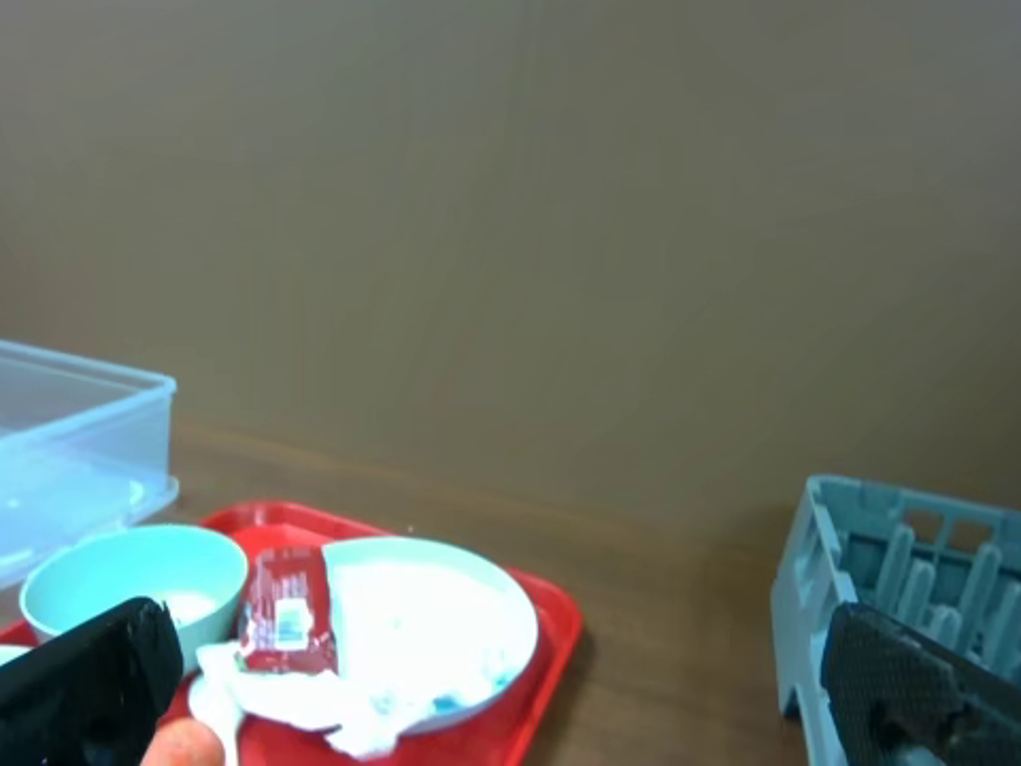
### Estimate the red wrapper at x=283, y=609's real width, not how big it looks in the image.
about 0.050 metres

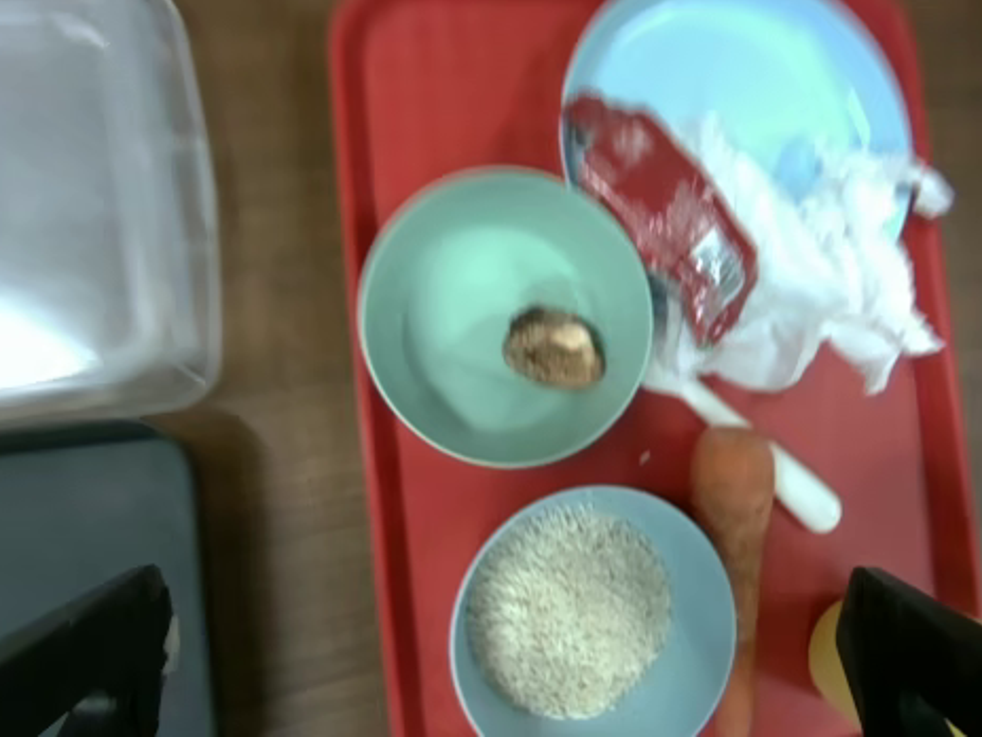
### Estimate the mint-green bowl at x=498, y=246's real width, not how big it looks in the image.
about 0.122 metres

